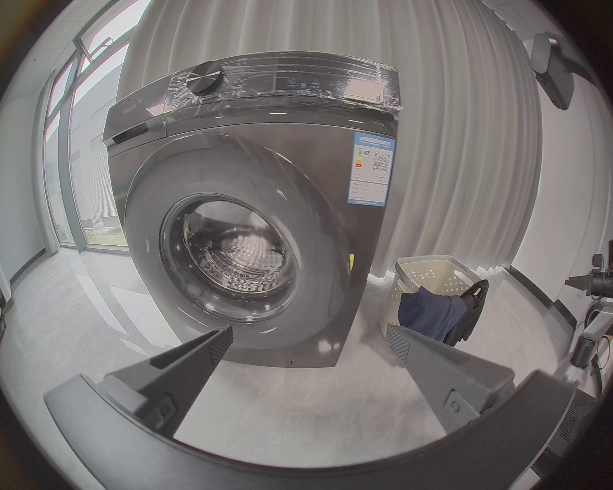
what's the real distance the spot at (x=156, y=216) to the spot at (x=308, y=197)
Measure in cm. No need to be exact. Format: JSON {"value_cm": 31}
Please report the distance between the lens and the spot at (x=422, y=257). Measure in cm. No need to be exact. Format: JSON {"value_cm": 63}
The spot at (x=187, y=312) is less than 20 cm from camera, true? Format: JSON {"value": false}
